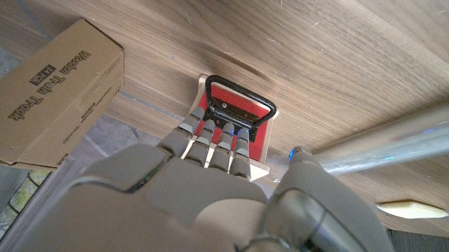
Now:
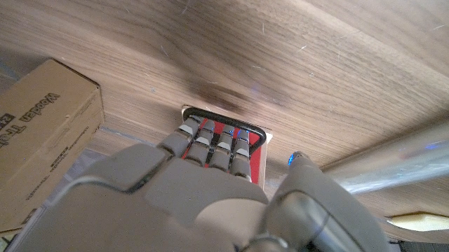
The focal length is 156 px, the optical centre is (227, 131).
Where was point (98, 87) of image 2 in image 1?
[122, 50]
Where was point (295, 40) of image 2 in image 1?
[309, 15]
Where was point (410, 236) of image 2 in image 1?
[397, 225]
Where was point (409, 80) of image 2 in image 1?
[410, 63]
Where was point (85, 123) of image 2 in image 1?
[109, 83]
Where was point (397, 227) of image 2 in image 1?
[386, 214]
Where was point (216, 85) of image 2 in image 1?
[232, 55]
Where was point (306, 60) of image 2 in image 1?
[317, 36]
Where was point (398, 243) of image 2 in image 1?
[386, 231]
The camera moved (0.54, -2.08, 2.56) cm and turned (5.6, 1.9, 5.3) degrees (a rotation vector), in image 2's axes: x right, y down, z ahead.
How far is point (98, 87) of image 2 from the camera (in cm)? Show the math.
Same point in image 1: (122, 50)
Lens distortion: small, but non-square pixels can throw off triangulation
Estimated depth: about 24.9 cm
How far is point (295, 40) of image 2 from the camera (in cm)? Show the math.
Same point in image 1: (309, 15)
Lens distortion: small, but non-square pixels can throw off triangulation
Estimated depth: about 13.8 cm
